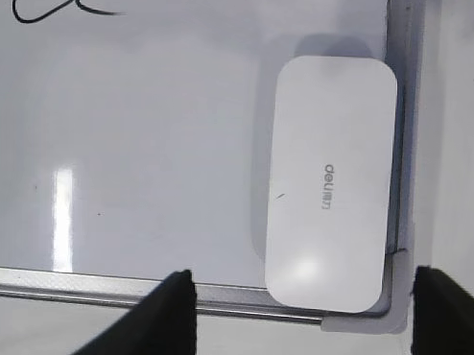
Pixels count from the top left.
Q1. please estimate depth for the white eraser at pixel (330, 183)
A) 239 mm
B) 114 mm
C) 502 mm
D) 1052 mm
A1. A

Q2. Sideways, where's the white eraser at pixel (330, 183) compared to the fingertips? Roughly is fine.
A2. 17 mm to the right

